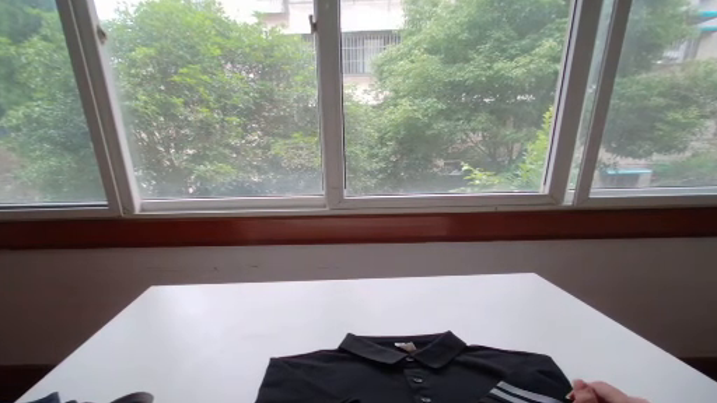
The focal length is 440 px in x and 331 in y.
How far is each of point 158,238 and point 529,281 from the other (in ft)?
4.20

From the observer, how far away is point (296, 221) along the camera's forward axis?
1506 millimetres

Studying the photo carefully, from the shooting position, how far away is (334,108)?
1.37m

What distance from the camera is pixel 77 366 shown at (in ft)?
1.92

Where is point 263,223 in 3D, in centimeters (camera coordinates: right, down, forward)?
(-33.7, 10.5, 153.0)

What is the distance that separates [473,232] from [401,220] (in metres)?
0.28

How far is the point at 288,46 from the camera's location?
781.6cm

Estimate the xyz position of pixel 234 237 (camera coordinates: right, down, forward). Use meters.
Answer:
(-0.466, 0.183, 1.605)

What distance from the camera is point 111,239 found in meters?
1.55

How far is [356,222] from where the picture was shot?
153.6 centimetres

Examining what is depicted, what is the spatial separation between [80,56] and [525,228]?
1.57 m

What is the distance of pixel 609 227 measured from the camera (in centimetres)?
161.2

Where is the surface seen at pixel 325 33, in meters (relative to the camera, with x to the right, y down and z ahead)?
(-0.096, -0.595, 1.323)

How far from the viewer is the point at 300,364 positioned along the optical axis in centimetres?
58.1

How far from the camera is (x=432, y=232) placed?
1.62 m
